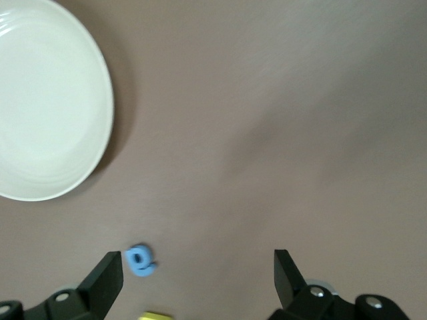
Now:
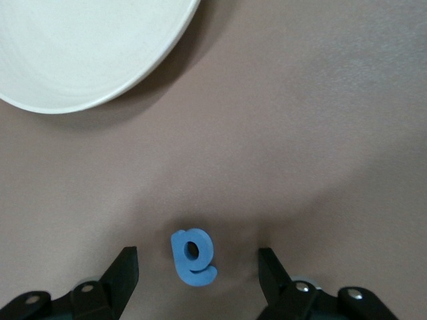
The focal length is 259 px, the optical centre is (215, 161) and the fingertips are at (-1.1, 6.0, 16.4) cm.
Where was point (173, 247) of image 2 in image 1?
[127, 258]
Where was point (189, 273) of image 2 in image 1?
[139, 270]
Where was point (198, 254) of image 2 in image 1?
[142, 259]
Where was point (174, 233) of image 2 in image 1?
[126, 250]
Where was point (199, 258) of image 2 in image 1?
[142, 261]
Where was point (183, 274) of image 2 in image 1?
[135, 271]
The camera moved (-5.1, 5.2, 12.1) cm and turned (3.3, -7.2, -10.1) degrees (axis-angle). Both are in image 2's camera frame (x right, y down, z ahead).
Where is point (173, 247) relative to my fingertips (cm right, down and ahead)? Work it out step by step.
Match in image 1: (127, 258)
Lens distortion: small
Corrected for the turn = (127, 258) rotated by (-3.3, 7.2, 10.1) degrees = (144, 257)
Disparity in x = 144 - 173 = -29 px
Pixels from centre = 144 - 215 = -71 px
Depth = (focal length × move right - pixels from centre × move ahead) / disparity = (259 × (-5.1) - (-71) × 12.1) / (-29) = (-1320.9 - (-859.1)) / (-29) = -461.8 / (-29) = 15.9 cm
Right of the camera = (x - centre x) × depth / focal length = (173 - 215) × 15.9 / 259 = -2.6 cm
Down from the camera = (y - centre y) × depth / focal length = (247 - 161) × 15.9 / 259 = 5.3 cm
Offset = (right, down, depth) - fingertips = (-2.6, 5.3, 15.9) - (-1.1, 6.0, 16.4) = (-1.5, -0.7, -0.5) cm
Is that point where the fingertips would close? yes
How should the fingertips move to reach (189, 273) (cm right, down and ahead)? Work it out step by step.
Match in image 1: (139, 270)
Lens distortion: small
Corrected for the turn = (139, 270) rotated by (-3.3, 7.2, 10.1) degrees = (153, 272)
Disparity in x = 153 - 189 = -36 px
Pixels from centre = 153 - 215 = -62 px
Depth = (focal length × move right - pixels from centre × move ahead) / disparity = (259 × (-5.1) - (-62) × 12.1) / (-36) = (-1320.9 - (-750.2)) / (-36) = -570.7 / (-36) = 15.9 cm
Right of the camera = (x - centre x) × depth / focal length = (189 - 215) × 15.9 / 259 = -1.6 cm
Down from the camera = (y - centre y) × depth / focal length = (273 - 161) × 15.9 / 259 = 6.9 cm
Offset = (right, down, depth) - fingertips = (-1.6, 6.9, 15.9) - (-1.1, 6.0, 16.4) = (-0.5, 0.9, -0.5) cm
Is that point where the fingertips would close? yes
